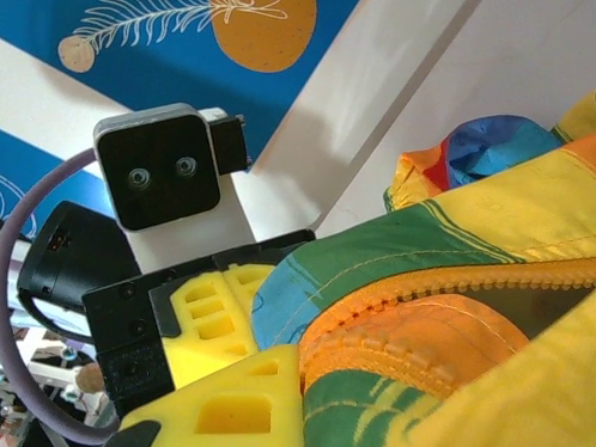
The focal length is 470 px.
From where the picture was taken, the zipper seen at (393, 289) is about 0.100 meters away.
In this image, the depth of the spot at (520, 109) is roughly 0.475 meters.
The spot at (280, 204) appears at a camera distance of 0.821 meters.
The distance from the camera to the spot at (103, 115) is 0.704 meters.
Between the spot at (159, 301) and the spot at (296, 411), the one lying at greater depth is the spot at (159, 301).
